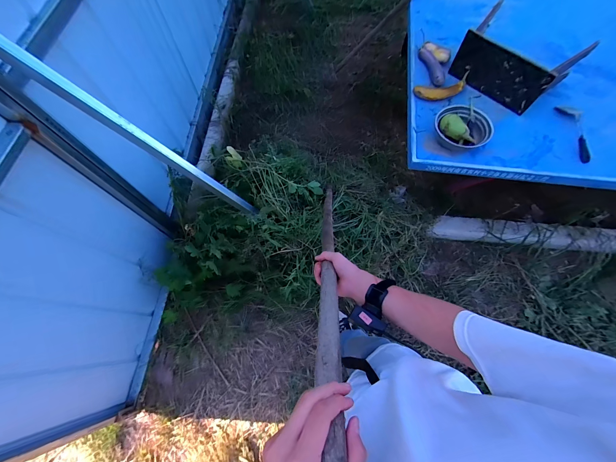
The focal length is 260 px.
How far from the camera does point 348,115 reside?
6.190 feet

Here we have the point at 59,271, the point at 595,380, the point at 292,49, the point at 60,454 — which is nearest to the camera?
the point at 595,380

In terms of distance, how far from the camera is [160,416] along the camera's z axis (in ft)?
4.085

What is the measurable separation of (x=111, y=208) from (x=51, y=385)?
0.661 meters

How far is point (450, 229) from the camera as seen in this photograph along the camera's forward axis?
1.421 metres

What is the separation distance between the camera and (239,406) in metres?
1.243

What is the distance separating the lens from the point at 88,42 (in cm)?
89.9

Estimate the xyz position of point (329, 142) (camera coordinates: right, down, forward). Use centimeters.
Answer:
(14.1, -58.8, 174.4)

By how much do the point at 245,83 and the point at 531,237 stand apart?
1.975 m

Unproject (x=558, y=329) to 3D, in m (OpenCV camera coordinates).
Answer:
(1.184, 0.465, 1.237)

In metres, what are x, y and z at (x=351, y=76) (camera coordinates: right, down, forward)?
(0.326, -1.164, 1.976)

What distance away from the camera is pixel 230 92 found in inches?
69.73

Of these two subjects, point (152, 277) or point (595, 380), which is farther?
point (152, 277)

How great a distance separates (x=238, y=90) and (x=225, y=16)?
609mm

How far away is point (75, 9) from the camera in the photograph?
33.15 inches

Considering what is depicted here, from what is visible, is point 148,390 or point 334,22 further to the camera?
point 334,22

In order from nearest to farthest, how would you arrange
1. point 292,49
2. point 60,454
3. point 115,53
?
point 115,53 < point 60,454 < point 292,49

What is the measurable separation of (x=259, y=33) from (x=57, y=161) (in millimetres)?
1779

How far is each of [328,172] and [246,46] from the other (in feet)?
4.485

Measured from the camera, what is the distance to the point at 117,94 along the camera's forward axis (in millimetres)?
1040

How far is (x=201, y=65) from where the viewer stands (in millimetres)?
1633

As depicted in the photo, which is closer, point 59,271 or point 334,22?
point 59,271

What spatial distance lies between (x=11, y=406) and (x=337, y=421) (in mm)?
1134
